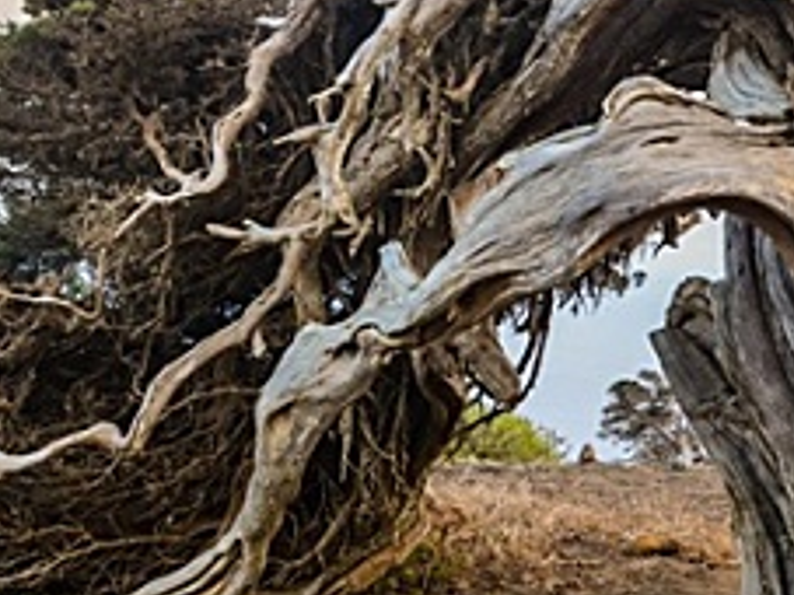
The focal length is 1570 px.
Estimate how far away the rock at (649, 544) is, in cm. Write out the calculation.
Endpoints: (623, 547), (682, 547)
Actual size ≈ 33.4 cm
Apparent size = 682 - 623 = 59 px
Depth = focal length * actual size / apparent size = 1570 * 33.4 / 59 = 888.8 cm
